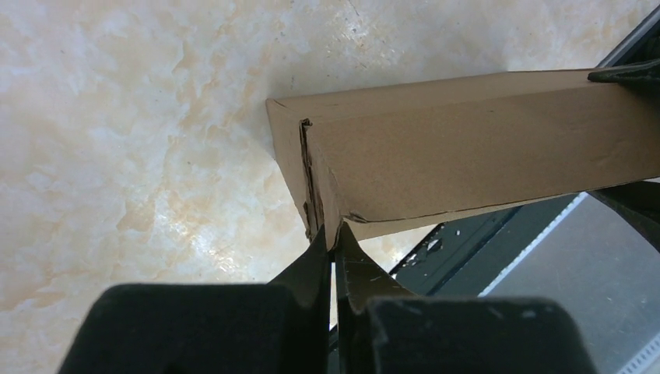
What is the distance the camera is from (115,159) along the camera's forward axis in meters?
0.290

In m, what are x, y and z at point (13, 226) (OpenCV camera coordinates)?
(-0.275, 0.034, 0.285)

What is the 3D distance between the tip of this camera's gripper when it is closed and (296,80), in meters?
0.204

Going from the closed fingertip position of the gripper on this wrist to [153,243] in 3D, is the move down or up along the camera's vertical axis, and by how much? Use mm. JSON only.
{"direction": "down", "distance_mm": 34}

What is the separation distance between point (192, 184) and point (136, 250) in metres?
0.084

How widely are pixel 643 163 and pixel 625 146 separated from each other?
10 millimetres

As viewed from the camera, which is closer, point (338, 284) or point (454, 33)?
point (338, 284)

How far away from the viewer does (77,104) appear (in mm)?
272

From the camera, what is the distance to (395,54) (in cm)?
32.8

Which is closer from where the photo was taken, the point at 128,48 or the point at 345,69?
the point at 128,48

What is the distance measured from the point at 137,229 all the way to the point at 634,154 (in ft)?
1.175

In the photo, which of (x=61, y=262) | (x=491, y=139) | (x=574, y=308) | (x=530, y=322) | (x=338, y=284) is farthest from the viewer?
(x=574, y=308)

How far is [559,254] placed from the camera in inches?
17.89

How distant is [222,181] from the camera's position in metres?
0.319

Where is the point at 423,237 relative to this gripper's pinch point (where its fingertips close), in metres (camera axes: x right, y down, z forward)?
(0.104, 0.040, 0.247)

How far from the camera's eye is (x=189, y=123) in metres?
0.298

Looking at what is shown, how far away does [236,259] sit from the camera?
344 mm

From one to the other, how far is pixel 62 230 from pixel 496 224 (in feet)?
1.503

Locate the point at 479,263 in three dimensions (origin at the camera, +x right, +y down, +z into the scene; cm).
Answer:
(18.1, 9.6, 42.1)

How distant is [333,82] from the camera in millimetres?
320

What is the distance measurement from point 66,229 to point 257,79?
21.6 centimetres

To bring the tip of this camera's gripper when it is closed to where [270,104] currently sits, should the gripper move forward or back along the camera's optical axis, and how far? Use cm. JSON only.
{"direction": "forward", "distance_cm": 13.7}

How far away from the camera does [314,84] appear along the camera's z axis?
0.316m

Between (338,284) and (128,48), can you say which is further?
(128,48)

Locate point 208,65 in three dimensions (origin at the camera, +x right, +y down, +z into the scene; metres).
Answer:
(-0.110, -0.105, 0.289)

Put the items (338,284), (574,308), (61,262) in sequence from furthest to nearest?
1. (574,308)
2. (61,262)
3. (338,284)

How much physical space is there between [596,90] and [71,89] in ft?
1.184
